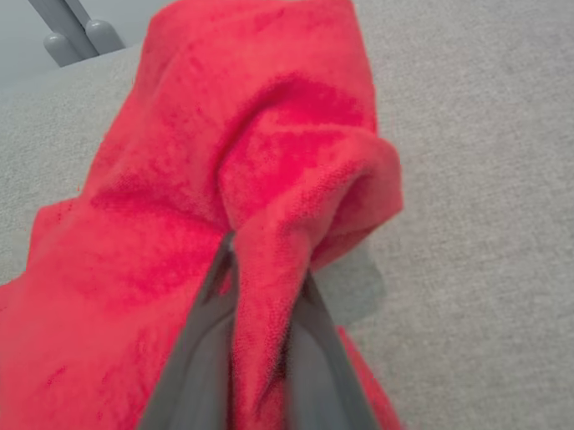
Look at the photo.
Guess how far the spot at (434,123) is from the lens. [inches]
8.3 inches
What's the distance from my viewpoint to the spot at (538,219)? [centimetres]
17.6 centimetres
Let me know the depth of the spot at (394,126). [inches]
8.4 inches
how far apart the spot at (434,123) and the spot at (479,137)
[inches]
0.9 inches
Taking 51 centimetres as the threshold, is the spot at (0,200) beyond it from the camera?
no
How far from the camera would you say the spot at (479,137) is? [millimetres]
202 millimetres
